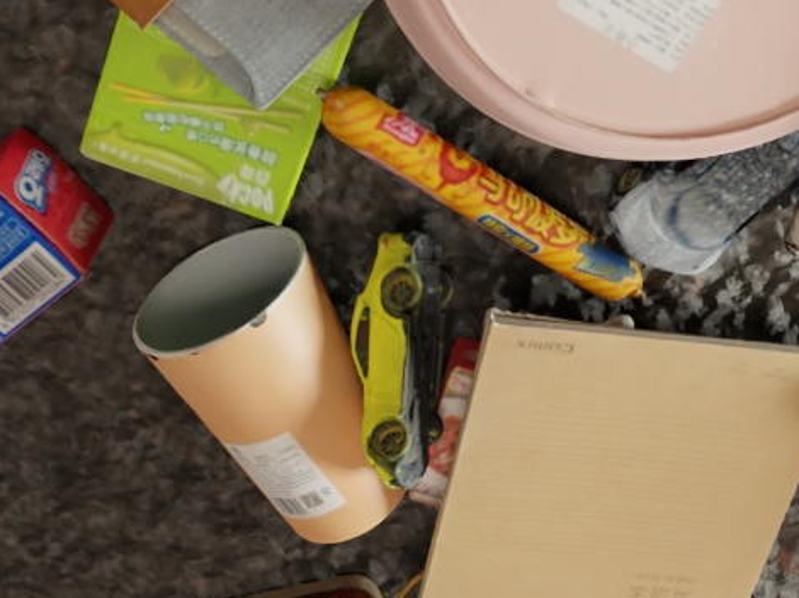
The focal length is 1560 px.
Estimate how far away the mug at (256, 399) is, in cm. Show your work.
Opposite edges: (202, 247), (340, 543)
True size ≈ 13.6 cm
Size in pixels = √((340 - 202)² + (543 - 247)²) = 327 px
Depth = focal length · true size / size in pixels = 1560 · 13.6 / 327 = 64.9 cm
